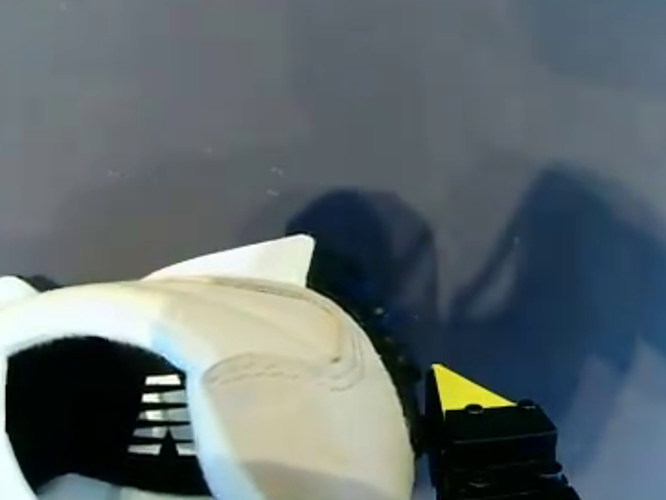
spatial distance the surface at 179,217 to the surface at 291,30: 10.6 cm
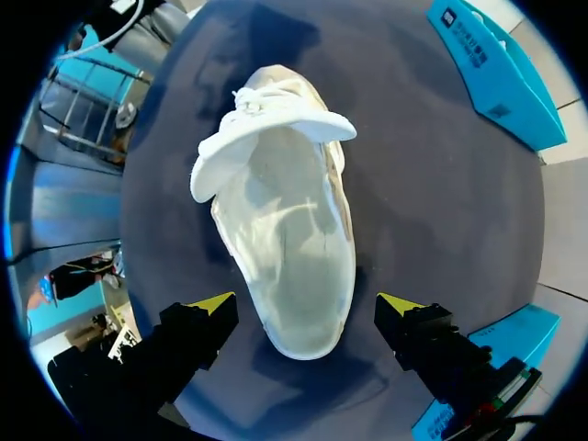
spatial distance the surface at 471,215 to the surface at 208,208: 37.2 cm
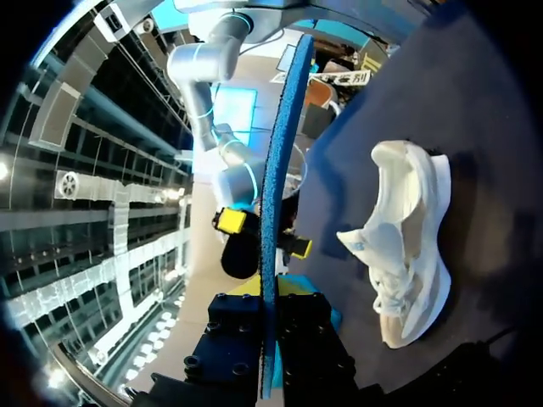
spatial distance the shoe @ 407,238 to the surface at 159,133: 595.9 cm
